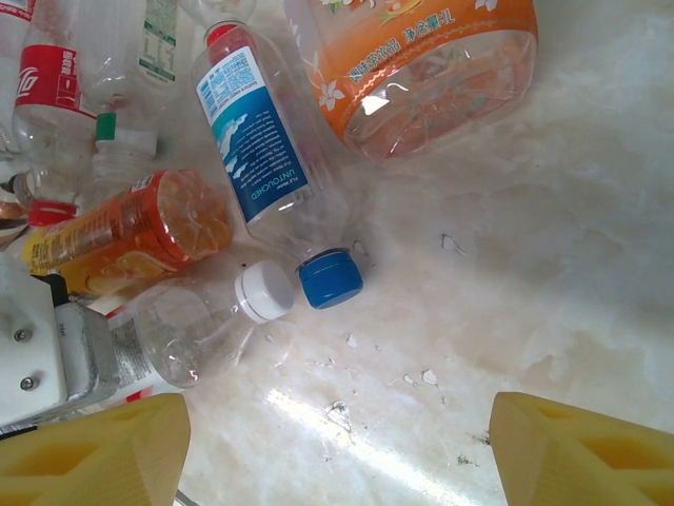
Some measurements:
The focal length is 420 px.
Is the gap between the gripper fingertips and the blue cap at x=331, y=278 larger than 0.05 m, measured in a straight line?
yes
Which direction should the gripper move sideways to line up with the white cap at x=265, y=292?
left
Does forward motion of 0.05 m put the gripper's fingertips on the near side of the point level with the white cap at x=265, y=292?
yes
